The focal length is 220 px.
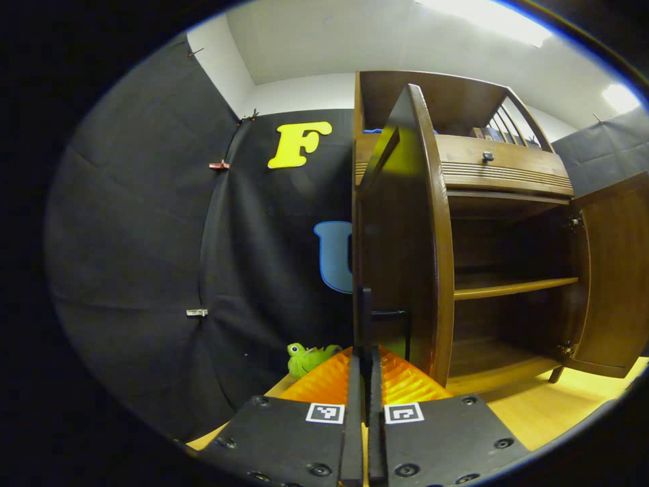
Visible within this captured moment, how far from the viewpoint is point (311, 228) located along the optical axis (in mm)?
924

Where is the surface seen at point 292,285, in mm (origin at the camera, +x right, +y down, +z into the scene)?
(-140, 201, 898)

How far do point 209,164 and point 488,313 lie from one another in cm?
146.0

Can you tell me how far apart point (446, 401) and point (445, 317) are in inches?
2.52

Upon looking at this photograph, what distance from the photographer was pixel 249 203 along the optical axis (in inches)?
37.31

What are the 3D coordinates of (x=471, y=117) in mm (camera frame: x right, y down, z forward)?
(623, -664, 647)

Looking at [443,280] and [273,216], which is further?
[273,216]

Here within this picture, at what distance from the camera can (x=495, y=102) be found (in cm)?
49.3

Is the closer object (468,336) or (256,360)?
(468,336)

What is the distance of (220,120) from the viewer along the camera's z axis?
2.948 feet

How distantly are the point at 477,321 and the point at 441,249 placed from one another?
2.749 ft

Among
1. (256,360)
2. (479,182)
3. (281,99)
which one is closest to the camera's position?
(479,182)

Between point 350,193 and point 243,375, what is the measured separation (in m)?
1.083

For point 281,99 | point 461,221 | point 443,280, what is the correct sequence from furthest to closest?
point 281,99 → point 461,221 → point 443,280

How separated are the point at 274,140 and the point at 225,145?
281 millimetres

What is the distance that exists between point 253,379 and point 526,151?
4.577 feet

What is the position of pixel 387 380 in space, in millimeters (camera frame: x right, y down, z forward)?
(26, 74, 80)

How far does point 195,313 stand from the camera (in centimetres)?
72.7

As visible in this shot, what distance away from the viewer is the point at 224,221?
0.929 m

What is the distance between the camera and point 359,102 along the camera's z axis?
1.717ft

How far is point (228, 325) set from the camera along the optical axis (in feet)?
2.749

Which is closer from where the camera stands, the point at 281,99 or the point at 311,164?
the point at 311,164

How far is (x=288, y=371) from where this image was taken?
2.737 ft
